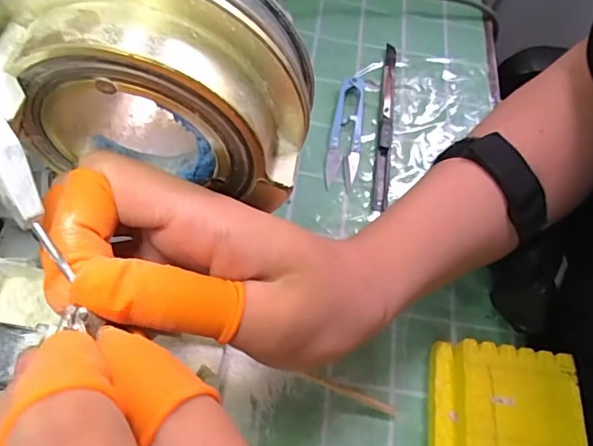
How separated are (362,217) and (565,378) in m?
0.158

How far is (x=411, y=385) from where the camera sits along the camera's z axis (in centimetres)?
30.2

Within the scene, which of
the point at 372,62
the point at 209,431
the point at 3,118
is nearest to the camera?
the point at 209,431

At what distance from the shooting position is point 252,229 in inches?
6.98

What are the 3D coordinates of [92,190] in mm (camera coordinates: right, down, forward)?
(-68, -11, 167)

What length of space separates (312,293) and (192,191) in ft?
0.185

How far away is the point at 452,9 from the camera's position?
46.8 cm

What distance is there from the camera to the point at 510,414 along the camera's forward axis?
10.82 inches

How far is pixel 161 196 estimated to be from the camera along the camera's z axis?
0.171 m

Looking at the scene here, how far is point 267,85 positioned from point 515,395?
0.728 feet

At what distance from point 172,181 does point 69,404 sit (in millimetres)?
96

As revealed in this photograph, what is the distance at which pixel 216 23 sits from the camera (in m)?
0.158

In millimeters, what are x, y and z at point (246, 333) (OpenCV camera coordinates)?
(-17, 38, 170)

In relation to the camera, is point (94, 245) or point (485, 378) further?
point (485, 378)

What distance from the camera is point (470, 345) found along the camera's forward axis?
292mm

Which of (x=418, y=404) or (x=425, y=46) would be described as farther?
(x=425, y=46)

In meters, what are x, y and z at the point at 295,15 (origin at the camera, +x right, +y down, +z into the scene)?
(-0.001, -0.184, 0.443)

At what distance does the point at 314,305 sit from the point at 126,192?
0.076 meters

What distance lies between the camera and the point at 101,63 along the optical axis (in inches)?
6.02

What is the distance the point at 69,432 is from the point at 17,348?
0.312 ft

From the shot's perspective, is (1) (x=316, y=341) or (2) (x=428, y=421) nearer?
(1) (x=316, y=341)

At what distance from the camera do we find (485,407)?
275 millimetres

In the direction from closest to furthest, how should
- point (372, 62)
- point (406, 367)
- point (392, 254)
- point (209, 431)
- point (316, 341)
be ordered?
point (209, 431) → point (316, 341) → point (392, 254) → point (406, 367) → point (372, 62)
